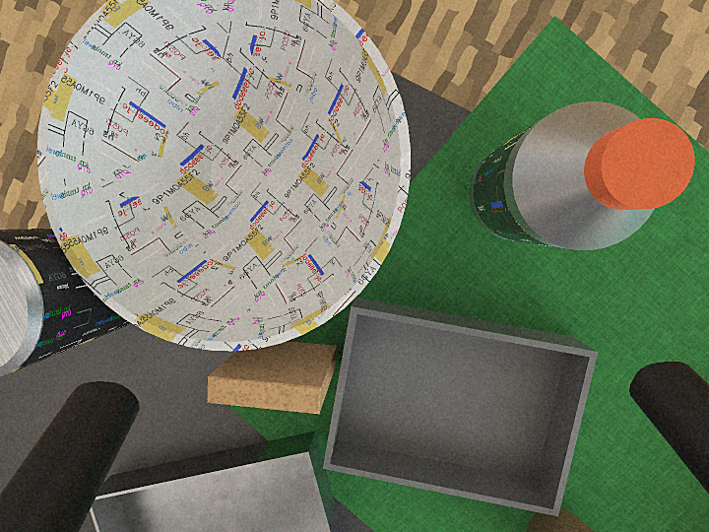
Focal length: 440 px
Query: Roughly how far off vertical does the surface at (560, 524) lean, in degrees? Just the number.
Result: 11
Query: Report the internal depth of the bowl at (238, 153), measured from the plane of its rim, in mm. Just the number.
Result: 77
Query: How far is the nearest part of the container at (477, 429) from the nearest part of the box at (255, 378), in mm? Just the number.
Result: 5
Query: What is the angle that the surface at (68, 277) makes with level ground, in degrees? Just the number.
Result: 90
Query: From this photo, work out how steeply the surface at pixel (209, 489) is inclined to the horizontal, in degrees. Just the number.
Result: 0
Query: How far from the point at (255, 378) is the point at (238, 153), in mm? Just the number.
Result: 152
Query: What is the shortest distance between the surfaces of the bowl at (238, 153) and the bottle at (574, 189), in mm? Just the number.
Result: 43
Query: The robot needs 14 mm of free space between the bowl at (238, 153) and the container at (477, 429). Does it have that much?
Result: Yes
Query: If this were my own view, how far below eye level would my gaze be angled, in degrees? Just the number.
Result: 83
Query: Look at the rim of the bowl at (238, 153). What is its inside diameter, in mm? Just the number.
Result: 182
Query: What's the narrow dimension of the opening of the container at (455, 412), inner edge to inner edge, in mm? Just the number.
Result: 99
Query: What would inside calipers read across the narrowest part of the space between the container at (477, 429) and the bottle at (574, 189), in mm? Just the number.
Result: 56
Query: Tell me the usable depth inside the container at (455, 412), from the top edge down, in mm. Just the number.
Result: 31
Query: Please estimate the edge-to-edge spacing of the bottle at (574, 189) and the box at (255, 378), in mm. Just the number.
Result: 129
